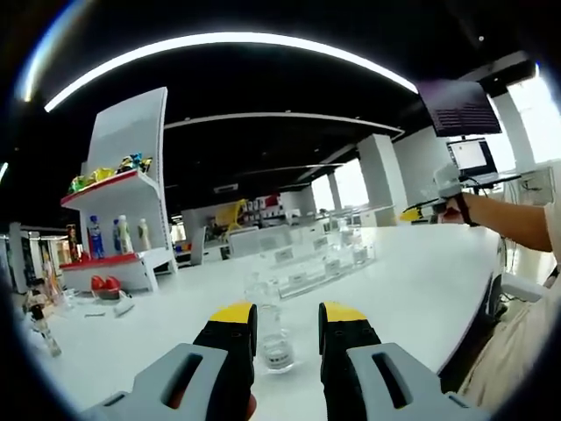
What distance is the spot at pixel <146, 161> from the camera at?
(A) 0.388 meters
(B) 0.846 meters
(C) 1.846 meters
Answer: B
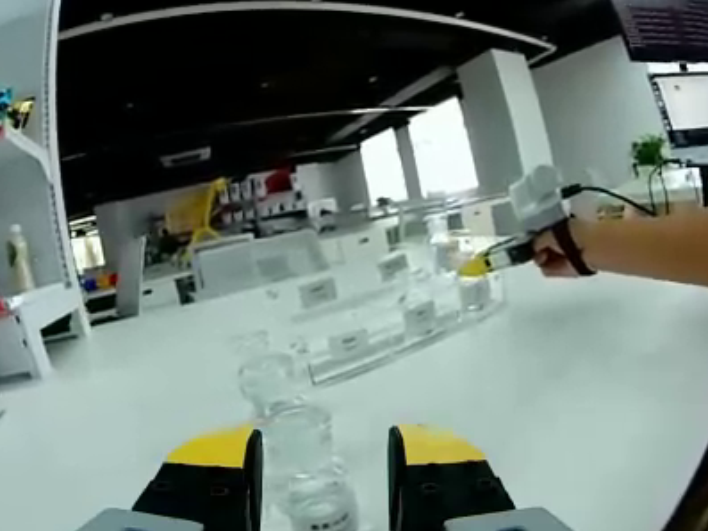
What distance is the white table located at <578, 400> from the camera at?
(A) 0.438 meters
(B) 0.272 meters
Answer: B
